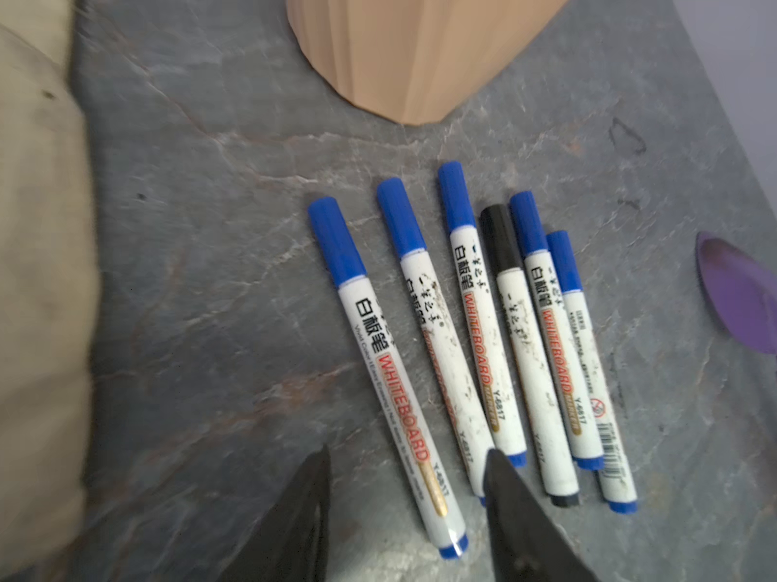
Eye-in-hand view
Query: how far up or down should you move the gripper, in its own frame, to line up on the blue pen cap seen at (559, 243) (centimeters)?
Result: up 2.4 centimeters
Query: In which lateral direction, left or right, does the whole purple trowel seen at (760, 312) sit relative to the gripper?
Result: right
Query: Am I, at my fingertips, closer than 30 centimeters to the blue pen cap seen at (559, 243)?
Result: yes
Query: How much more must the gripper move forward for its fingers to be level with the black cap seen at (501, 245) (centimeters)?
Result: 10.0 centimeters
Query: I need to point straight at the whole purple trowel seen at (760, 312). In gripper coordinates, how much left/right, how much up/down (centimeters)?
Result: right 26.9 centimeters, down 3.6 centimeters
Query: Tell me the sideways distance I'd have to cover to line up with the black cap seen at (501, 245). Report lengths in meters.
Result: right 0.055 meters
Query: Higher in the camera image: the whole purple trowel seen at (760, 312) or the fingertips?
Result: the whole purple trowel seen at (760, 312)
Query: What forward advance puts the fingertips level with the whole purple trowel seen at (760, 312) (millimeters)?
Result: 143 millimeters
